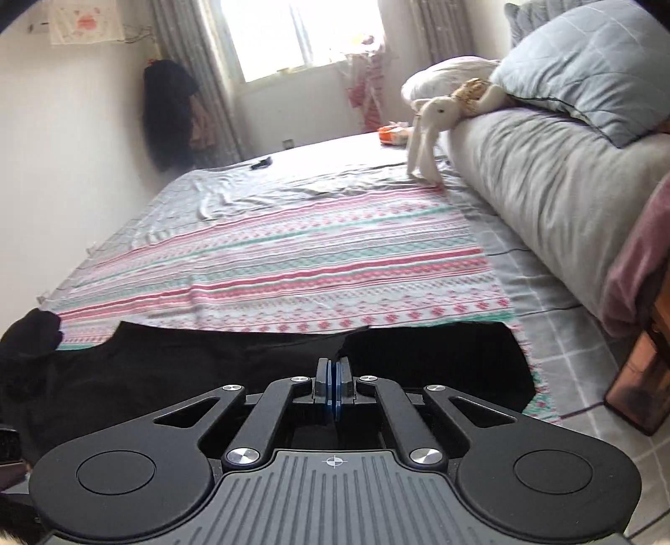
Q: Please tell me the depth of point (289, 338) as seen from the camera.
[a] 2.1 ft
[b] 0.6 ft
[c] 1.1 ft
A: [c]
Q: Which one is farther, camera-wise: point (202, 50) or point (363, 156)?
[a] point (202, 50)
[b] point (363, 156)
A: [a]
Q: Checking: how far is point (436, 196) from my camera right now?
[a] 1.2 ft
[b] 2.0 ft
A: [b]
